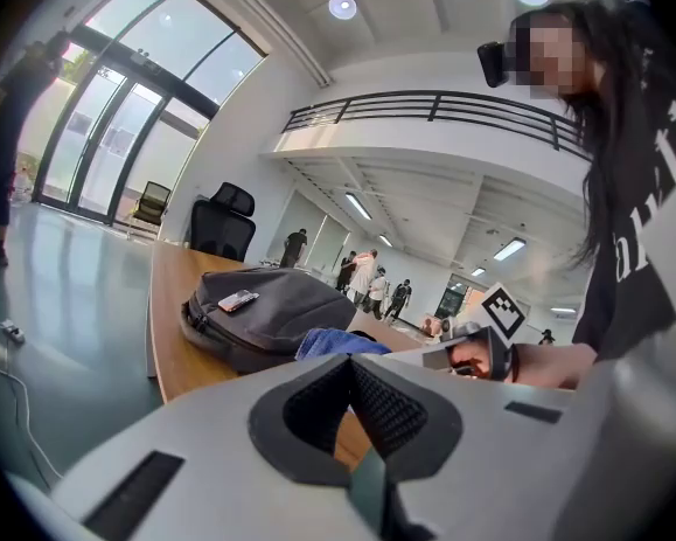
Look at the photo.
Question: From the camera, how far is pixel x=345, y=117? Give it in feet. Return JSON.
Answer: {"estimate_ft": 7.8}

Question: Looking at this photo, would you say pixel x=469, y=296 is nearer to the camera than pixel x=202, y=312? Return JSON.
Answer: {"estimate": false}

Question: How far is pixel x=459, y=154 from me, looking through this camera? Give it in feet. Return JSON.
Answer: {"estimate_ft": 4.3}

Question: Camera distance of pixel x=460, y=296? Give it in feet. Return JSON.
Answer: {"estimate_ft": 13.9}

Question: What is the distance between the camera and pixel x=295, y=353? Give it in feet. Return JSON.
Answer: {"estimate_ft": 1.0}

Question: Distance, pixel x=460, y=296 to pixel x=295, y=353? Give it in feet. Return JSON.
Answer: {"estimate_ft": 17.3}

